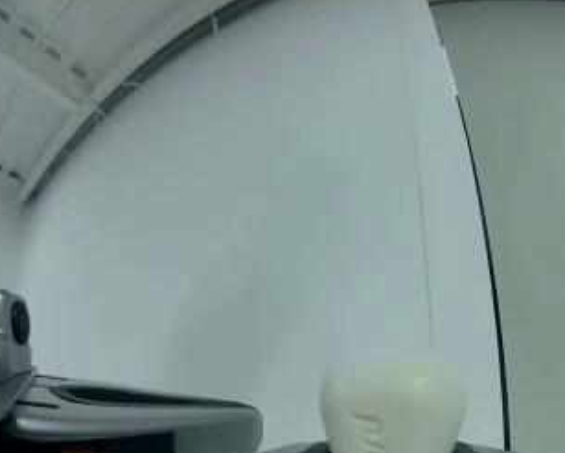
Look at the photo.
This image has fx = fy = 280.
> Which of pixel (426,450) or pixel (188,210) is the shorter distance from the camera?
Pixel (426,450).
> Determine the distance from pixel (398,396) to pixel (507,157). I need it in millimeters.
765 mm.
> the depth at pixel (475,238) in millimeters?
366 mm.
